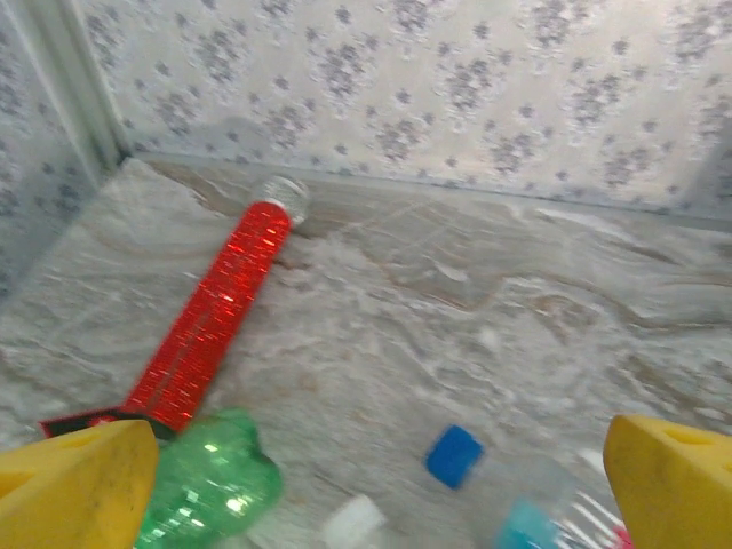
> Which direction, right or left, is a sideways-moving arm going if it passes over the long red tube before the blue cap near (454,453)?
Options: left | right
right
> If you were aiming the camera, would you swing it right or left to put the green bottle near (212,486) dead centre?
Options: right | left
left
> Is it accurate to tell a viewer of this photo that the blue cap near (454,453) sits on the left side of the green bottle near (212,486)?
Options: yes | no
no
